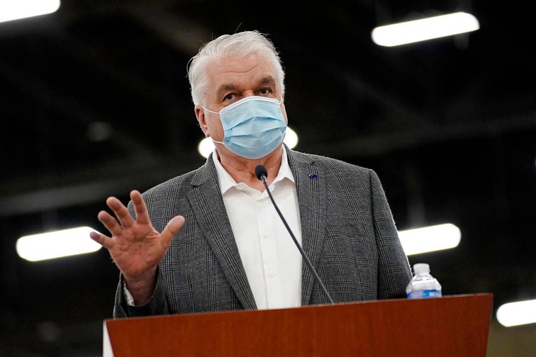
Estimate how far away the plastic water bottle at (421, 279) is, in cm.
357.0
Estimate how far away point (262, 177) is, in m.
3.709
